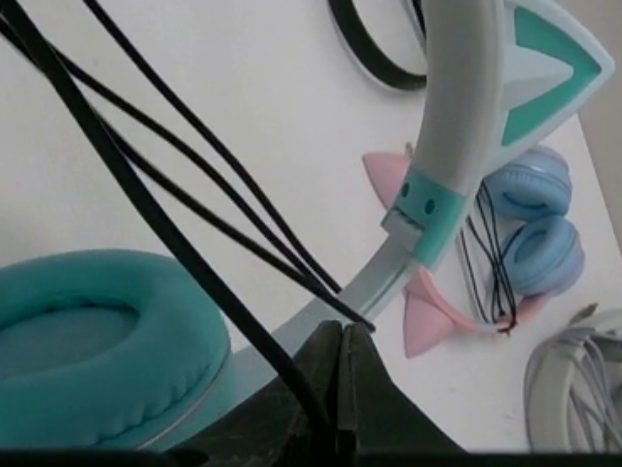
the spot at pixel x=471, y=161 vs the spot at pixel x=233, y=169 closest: spot at pixel x=471, y=161
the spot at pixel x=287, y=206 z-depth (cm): 49.4
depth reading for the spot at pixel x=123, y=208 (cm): 42.0
